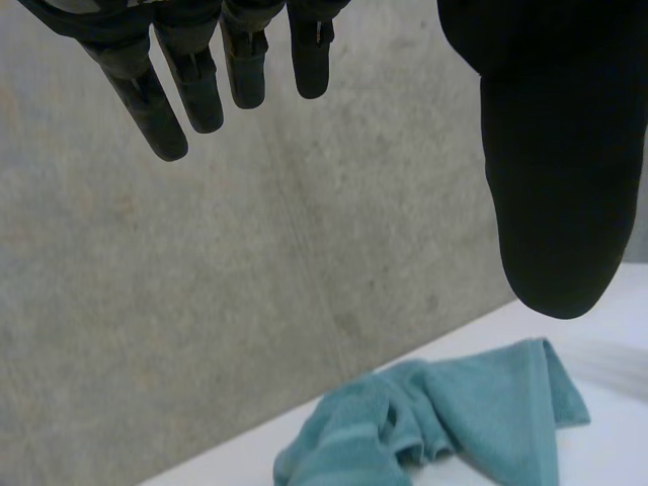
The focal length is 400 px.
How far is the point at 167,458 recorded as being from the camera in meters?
0.618

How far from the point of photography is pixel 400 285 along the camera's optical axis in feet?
2.484

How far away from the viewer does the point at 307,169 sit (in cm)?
69.5

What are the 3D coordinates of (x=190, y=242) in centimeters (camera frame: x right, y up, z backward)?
(-21.3, 0.6, -63.0)

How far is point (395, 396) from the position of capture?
0.479 m

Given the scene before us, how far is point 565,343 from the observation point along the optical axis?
1.978 ft

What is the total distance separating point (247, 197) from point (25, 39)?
1.232 feet

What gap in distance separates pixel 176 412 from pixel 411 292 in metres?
0.459

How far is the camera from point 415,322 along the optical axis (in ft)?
2.521

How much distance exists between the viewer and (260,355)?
2.192 ft

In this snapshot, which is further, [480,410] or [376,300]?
[376,300]

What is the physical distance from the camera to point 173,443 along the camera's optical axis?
24.46 inches

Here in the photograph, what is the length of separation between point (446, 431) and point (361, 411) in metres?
0.096

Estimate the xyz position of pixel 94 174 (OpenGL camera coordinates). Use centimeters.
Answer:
(-34.1, 10.6, -58.4)

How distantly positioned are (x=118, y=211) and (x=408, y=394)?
0.487 metres

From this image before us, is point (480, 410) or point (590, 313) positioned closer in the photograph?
point (480, 410)

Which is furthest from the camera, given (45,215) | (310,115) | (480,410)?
(310,115)
